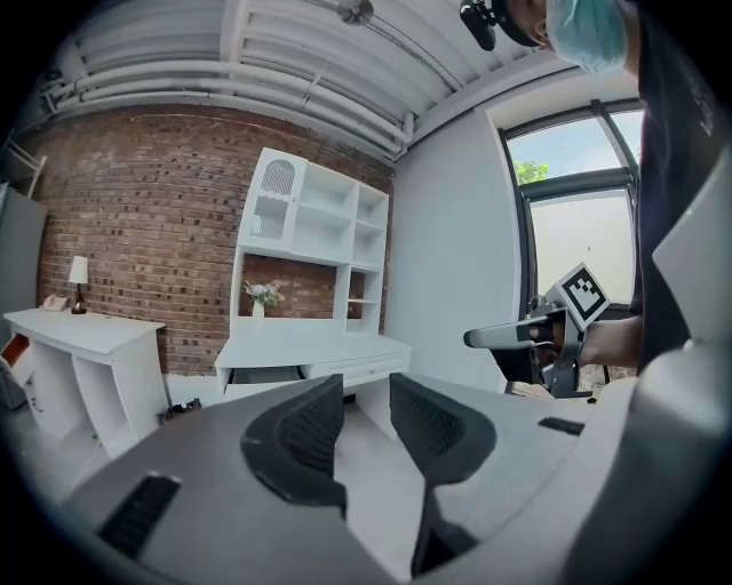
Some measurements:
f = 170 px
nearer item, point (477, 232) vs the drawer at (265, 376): The drawer at (265, 376).
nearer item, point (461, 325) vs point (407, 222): Point (461, 325).
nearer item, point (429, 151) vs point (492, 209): Point (492, 209).
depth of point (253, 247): 86 centimetres.
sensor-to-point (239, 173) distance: 98 centimetres.
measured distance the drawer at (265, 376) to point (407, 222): 169 centimetres.
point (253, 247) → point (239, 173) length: 73 centimetres.
